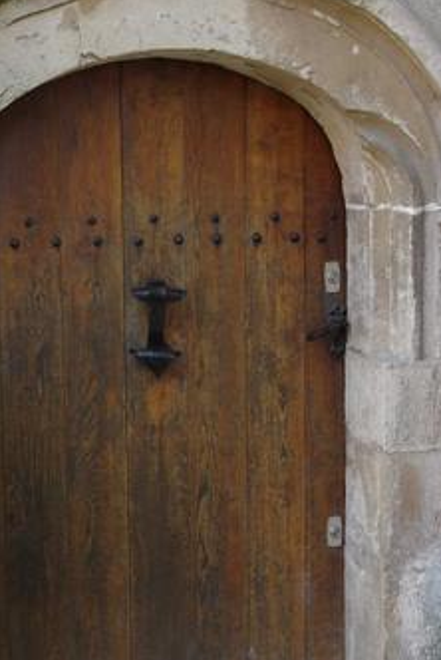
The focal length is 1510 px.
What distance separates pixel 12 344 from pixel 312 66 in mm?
1091

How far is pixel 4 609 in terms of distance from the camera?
421 cm

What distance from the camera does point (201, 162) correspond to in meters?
4.16

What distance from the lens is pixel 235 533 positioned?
432 cm

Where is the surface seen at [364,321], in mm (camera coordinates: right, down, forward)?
(399, -25, 4202)

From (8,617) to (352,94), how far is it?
172 cm

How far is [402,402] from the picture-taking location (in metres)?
4.08

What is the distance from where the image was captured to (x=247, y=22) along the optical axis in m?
3.87

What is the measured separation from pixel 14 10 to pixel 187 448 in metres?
1.30

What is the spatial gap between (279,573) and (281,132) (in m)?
1.26

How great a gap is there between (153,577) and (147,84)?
138 cm

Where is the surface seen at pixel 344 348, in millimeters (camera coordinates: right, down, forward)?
(354, 54, 4325)

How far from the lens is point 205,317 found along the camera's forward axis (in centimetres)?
422

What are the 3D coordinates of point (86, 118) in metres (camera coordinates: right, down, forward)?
(-0.36, -0.57, 4.08)

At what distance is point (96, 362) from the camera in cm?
416

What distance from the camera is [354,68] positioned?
3959mm

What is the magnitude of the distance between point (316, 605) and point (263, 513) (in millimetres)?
332

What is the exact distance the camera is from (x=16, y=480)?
416 centimetres
